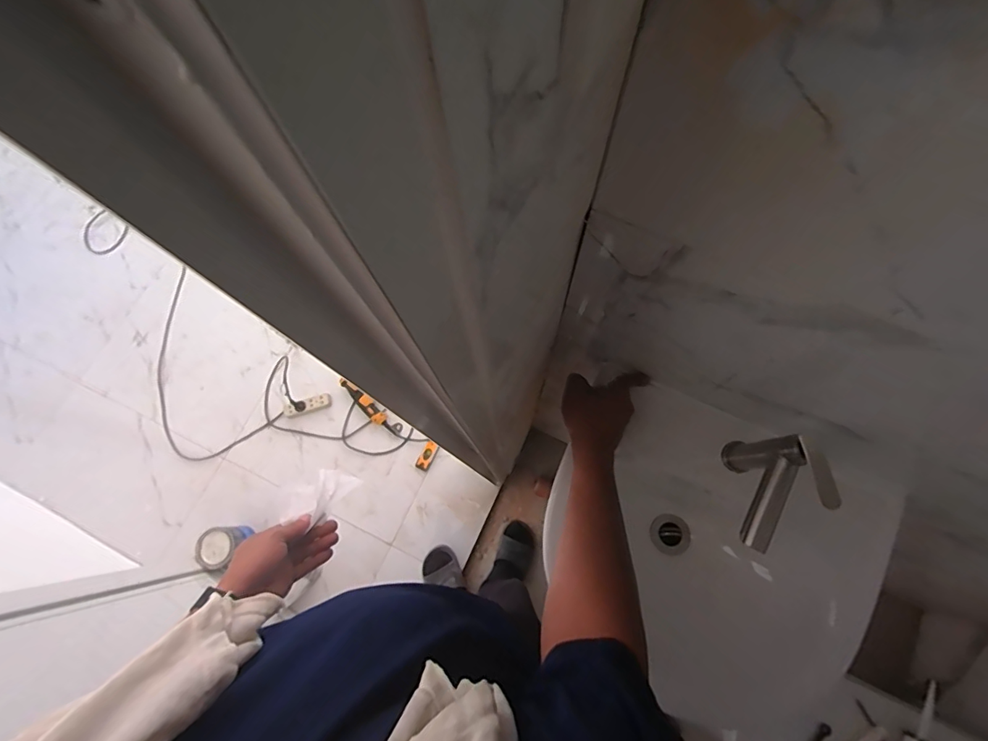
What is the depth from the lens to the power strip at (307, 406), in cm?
151.6
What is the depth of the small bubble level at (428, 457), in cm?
144.1
